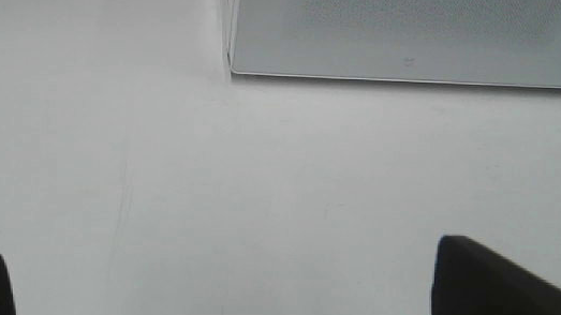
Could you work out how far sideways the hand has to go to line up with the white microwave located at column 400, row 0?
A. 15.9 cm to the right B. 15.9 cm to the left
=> A
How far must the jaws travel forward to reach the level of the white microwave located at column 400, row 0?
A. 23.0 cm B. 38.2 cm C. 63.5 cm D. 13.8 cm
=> B
